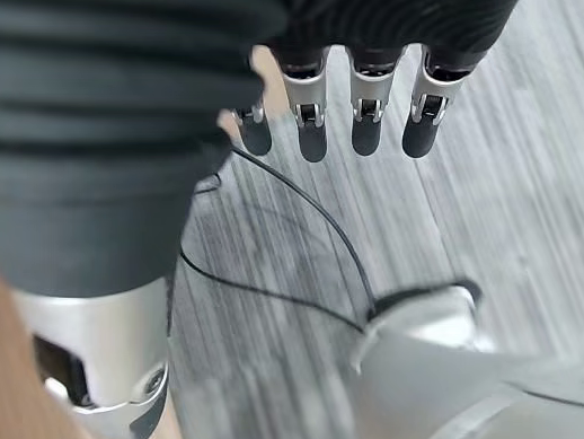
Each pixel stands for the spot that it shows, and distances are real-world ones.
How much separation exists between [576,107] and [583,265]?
26.3 centimetres

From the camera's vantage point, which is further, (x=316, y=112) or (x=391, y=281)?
(x=391, y=281)

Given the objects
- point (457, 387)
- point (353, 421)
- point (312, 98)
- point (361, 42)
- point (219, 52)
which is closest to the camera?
point (219, 52)

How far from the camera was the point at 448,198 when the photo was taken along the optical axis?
610 mm

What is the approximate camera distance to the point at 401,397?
220 millimetres

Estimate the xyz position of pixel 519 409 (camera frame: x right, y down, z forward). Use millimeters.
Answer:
(91, 76, 141)

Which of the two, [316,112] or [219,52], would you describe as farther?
[316,112]

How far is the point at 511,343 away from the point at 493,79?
0.444 m

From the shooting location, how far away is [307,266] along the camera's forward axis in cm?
62.7

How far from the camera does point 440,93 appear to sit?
139 millimetres

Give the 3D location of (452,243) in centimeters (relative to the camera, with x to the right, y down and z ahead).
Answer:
(26.9, 4.0, 59.9)

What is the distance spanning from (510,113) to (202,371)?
697 mm

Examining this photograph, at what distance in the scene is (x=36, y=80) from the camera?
37 millimetres

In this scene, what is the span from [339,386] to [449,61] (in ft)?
1.906

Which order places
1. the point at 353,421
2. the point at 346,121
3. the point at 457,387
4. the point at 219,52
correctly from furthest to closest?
the point at 346,121, the point at 353,421, the point at 457,387, the point at 219,52

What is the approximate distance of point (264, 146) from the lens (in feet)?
0.571

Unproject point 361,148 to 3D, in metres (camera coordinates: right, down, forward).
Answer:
(0.038, -0.039, 0.198)

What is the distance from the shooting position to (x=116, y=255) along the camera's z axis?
46 millimetres

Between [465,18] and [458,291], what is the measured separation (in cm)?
58.1

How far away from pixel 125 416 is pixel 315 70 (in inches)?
4.59

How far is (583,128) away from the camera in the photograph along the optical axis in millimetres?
598

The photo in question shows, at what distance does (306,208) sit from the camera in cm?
64.2

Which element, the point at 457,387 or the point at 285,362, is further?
the point at 285,362
